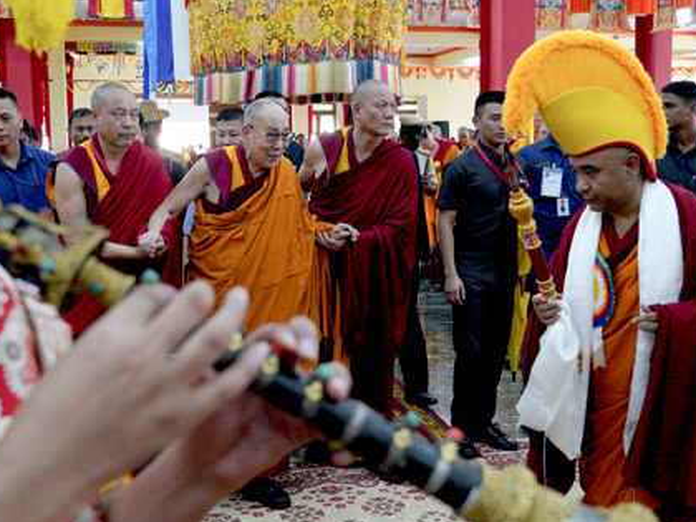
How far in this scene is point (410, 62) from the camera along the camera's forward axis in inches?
754

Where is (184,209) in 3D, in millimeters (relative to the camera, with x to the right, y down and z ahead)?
(-712, -225, 3835)

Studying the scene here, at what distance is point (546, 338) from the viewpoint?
7.48 feet

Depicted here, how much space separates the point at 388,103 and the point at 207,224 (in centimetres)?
99

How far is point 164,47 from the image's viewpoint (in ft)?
15.5

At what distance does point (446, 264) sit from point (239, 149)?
1093 millimetres

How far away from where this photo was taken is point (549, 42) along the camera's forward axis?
230 cm

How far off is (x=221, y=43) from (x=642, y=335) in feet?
9.05

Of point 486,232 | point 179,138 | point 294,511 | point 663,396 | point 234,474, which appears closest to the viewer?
point 234,474

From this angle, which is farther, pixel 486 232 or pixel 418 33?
pixel 418 33

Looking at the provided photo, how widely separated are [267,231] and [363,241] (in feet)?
1.53

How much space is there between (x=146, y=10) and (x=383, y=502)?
283 cm

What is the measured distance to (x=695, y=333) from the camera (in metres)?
2.08

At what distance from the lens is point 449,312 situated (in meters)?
7.16

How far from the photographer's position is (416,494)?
11.3 feet

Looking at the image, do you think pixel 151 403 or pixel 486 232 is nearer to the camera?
pixel 151 403

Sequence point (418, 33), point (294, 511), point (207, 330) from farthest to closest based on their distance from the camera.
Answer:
1. point (418, 33)
2. point (294, 511)
3. point (207, 330)

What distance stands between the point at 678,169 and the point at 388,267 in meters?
1.42

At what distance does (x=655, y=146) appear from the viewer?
241 centimetres

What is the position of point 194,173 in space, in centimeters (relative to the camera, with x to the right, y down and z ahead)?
(-63, -36, 363)

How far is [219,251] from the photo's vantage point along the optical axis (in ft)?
11.8

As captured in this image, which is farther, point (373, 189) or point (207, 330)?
point (373, 189)

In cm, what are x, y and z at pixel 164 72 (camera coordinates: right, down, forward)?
(-98, -101, 471)
